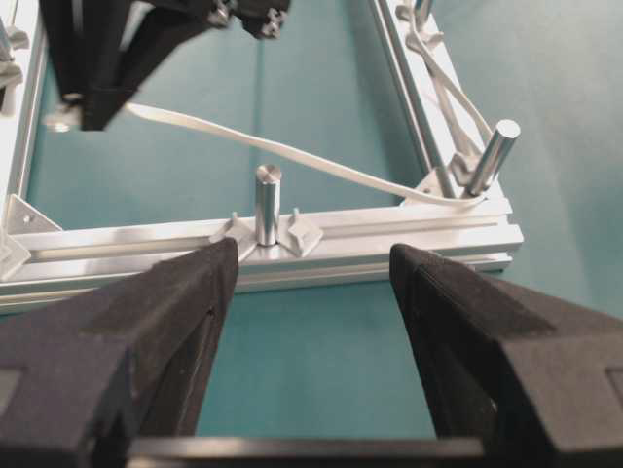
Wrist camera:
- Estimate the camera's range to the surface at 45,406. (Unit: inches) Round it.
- 3 in.
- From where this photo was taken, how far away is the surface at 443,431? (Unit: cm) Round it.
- 12 cm.
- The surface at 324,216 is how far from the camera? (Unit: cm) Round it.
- 34 cm.
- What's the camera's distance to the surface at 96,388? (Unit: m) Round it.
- 0.09 m.
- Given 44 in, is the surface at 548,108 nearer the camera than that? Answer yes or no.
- Yes.
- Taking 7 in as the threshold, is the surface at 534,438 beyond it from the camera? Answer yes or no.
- No.
